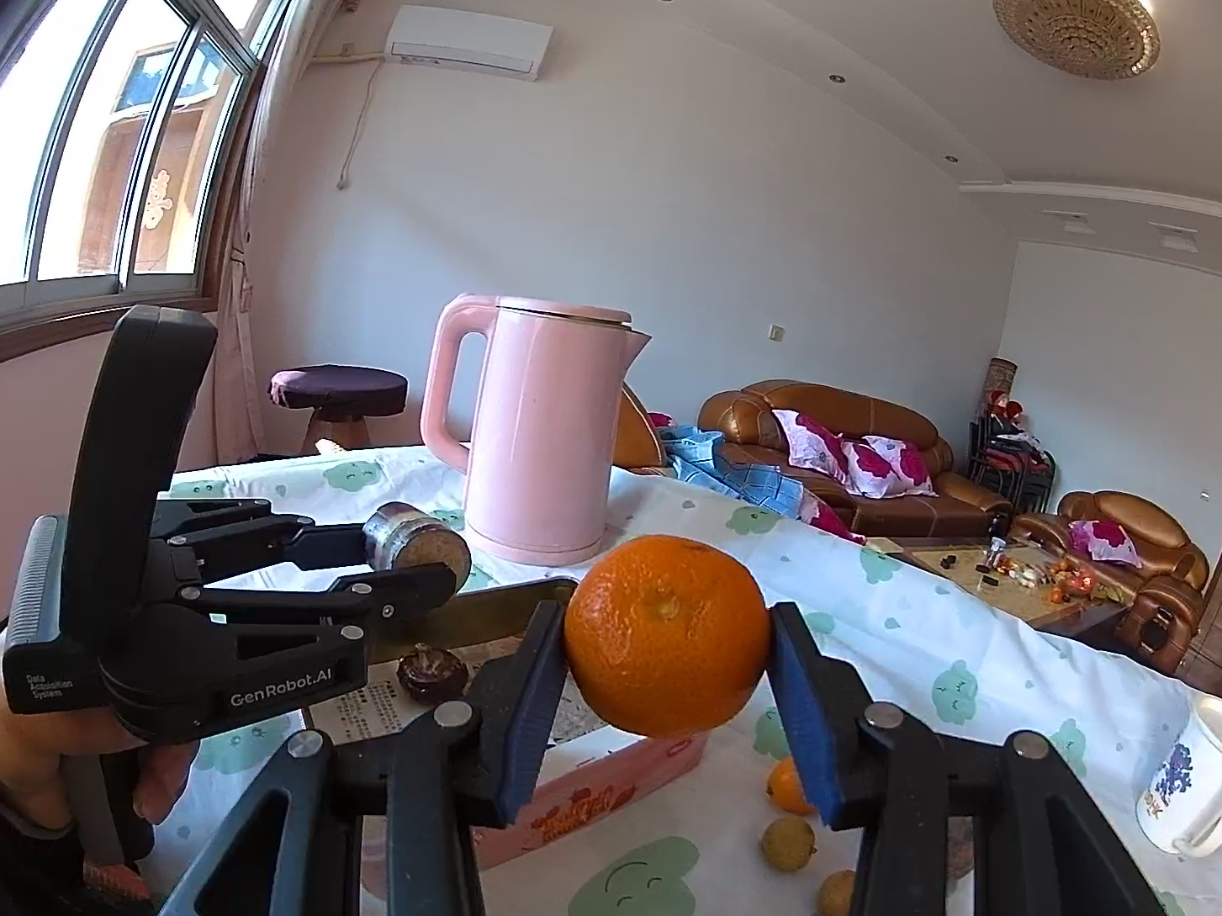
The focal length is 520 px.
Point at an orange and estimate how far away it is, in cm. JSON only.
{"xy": [669, 621], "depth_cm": 9.9}
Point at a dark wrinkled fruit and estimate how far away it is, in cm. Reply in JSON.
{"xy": [431, 674], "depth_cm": 25.0}
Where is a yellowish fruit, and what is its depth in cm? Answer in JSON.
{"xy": [790, 841], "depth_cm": 19.3}
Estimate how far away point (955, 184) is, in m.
3.166
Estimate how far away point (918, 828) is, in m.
0.048
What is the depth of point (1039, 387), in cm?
353.8
